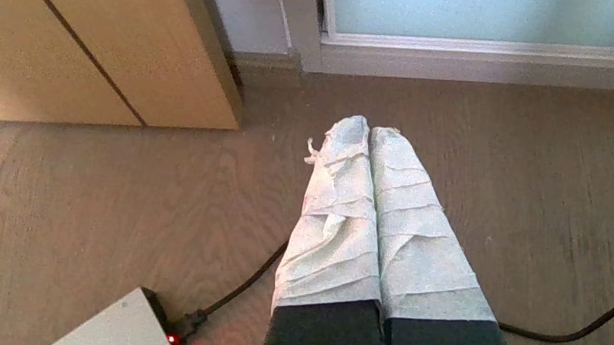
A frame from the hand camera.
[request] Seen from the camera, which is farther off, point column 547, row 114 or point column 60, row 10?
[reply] point column 547, row 114
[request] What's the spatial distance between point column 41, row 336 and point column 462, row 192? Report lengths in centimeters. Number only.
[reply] 62.3
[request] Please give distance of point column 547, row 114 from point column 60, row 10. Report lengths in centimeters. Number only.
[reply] 68.7
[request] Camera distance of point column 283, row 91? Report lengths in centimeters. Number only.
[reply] 81.1
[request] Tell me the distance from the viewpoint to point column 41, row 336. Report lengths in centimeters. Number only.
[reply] 68.5
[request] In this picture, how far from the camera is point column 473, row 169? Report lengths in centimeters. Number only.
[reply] 73.2
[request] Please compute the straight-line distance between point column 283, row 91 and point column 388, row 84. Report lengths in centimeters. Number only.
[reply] 17.2
